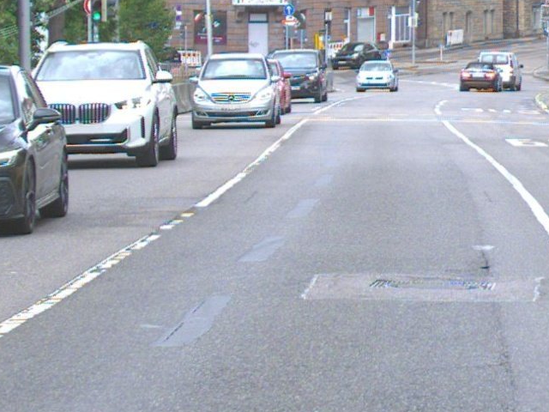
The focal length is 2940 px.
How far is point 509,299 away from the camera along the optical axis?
1784 centimetres

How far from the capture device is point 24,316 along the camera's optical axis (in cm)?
1698

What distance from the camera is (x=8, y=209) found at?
24921 mm

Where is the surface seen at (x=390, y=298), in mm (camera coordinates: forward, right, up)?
(17864, 702, -555)

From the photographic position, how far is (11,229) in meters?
25.4

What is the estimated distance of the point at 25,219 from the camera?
26.7 m

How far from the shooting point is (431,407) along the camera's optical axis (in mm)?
12458

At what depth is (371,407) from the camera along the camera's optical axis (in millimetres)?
12612

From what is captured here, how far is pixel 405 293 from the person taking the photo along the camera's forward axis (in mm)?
18116

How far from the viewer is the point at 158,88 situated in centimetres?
4045
